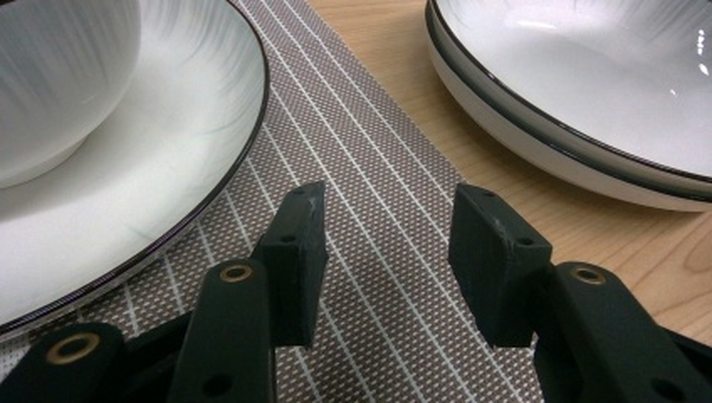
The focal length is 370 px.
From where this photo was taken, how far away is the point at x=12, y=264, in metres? Its depth is about 0.102 metres.
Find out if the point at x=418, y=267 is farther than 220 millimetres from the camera No
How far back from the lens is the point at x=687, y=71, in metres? It's about 0.199 metres away.
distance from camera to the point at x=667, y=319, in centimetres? Roughly 12.7 centimetres.
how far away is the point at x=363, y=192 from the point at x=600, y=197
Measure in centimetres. It comes to 10.4 centimetres.
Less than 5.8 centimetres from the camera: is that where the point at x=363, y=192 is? No
